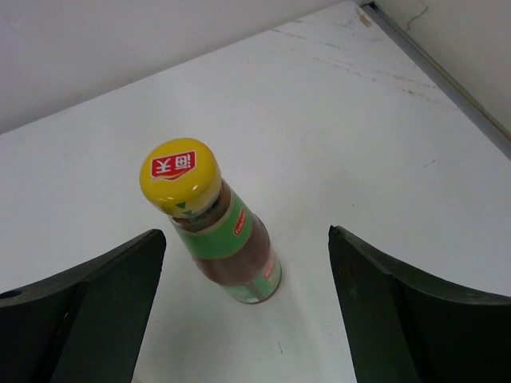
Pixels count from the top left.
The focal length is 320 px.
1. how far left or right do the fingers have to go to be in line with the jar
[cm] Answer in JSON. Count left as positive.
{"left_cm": 1.0}
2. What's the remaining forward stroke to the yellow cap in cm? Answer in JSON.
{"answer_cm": 0.5}
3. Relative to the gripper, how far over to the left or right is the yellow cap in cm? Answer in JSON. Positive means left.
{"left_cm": 2.5}
